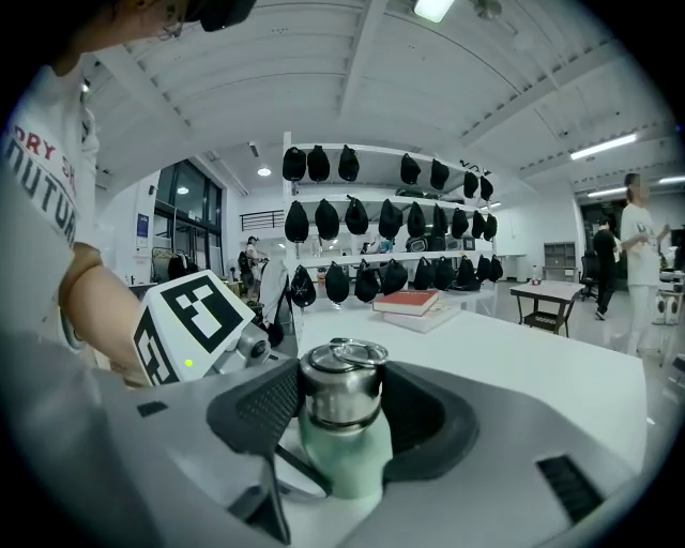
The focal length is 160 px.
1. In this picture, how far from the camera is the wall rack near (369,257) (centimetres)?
Approx. 107 centimetres
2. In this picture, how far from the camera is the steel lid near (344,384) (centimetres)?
Approx. 9 centimetres
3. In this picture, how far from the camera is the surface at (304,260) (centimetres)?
Approx. 99 centimetres
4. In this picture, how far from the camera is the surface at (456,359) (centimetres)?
Approx. 27 centimetres
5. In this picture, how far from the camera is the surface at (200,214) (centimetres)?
Approx. 402 centimetres
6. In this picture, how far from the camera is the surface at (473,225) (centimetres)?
Approx. 122 centimetres
